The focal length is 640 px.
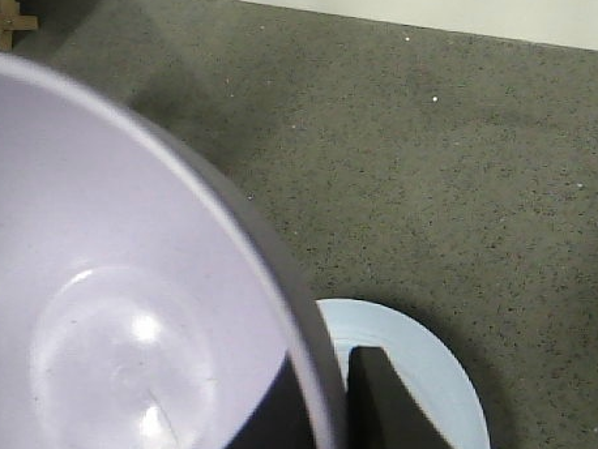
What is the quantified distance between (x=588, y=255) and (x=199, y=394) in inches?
14.81

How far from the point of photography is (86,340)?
0.547 ft

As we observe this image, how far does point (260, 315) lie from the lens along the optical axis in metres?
0.138

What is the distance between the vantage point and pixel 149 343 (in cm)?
16.3

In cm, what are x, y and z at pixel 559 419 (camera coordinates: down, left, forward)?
(12.4, -16.5, 39.8)

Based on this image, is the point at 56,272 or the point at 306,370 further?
the point at 56,272

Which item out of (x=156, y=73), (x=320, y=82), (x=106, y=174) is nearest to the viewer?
(x=106, y=174)

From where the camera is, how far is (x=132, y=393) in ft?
0.539

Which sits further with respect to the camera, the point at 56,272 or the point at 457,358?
the point at 457,358

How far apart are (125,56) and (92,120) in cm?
72.4

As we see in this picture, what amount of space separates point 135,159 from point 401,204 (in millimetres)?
421

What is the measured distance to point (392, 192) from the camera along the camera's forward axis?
0.548 metres

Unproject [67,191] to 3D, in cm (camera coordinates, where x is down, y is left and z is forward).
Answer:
(-0.7, 5.2, 14.9)

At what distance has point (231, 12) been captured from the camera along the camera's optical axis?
783mm

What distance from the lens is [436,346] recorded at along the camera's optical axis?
422mm

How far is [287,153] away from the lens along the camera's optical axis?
2.025 feet

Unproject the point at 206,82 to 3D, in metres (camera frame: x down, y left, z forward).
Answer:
(-0.157, 0.101, 0.722)

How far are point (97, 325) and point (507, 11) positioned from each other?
52.6 centimetres

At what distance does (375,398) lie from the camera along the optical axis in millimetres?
93

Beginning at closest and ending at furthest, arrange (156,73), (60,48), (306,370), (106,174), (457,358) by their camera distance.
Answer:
(306,370), (106,174), (457,358), (156,73), (60,48)

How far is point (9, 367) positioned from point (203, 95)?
57.2 centimetres

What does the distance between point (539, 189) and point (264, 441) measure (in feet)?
1.512

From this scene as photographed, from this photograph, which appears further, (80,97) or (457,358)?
(457,358)
